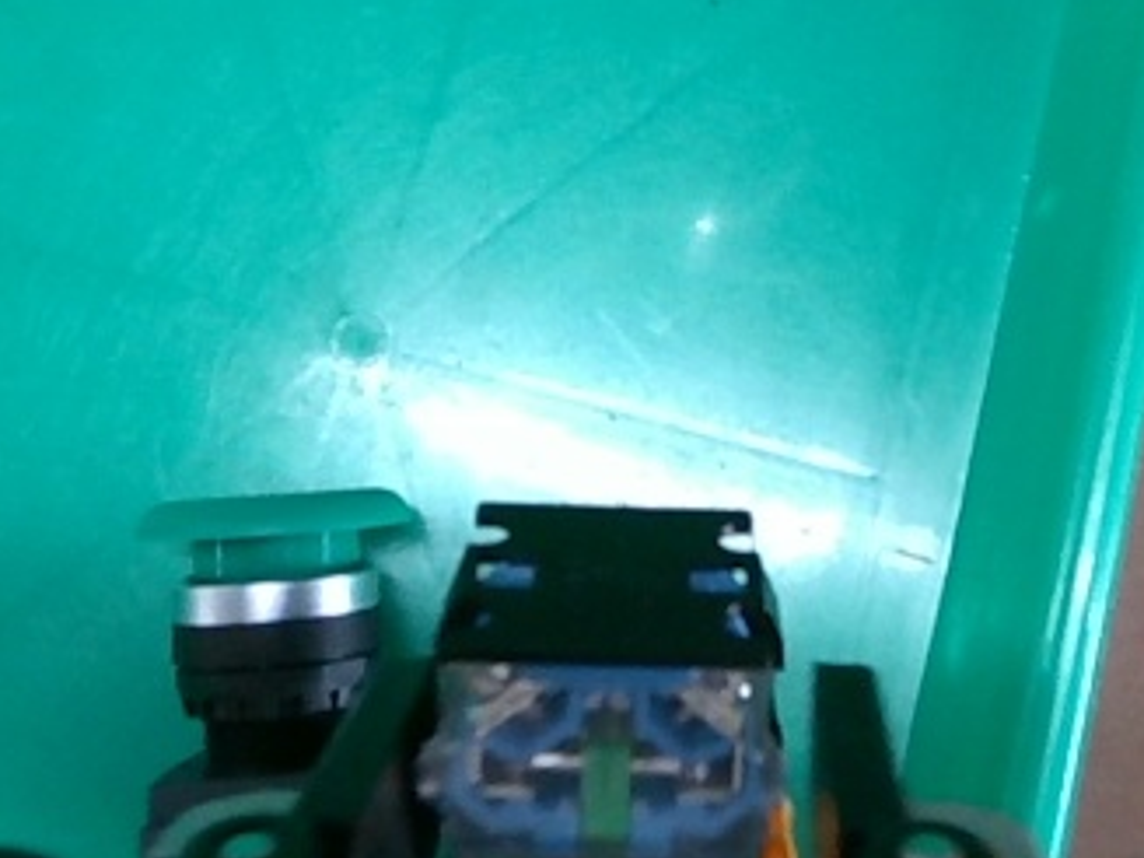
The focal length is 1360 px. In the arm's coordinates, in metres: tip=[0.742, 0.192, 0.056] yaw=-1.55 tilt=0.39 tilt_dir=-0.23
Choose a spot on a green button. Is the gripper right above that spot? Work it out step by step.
Green button: at (610, 635)
Spot straight below the gripper: (633, 744)
Error right in the image ≈ -0.004 m
Error up in the image ≈ 0.013 m
Image right, in the arm's axes = (cos(yaw), sin(yaw)) = (cos(-1.55), sin(-1.55)) = (0.021, -1.000)
Image up, in the arm's axes = (-sin(yaw), cos(yaw)) = (1.000, 0.021)
Move = error right * image right + error up * image up = -0.004 * (0.021, -1.000) + 0.013 * (1.000, 0.021) = (0.013, 0.004) m
New position = tip + move = (0.742, 0.192) + (0.013, 0.004) = (0.755, 0.196) m
Length of the move = sqrt(0.013^2 + 0.004^2) = 0.014 m
Lined up (within 0.02 m)? 0.014 < 0.02, so yes
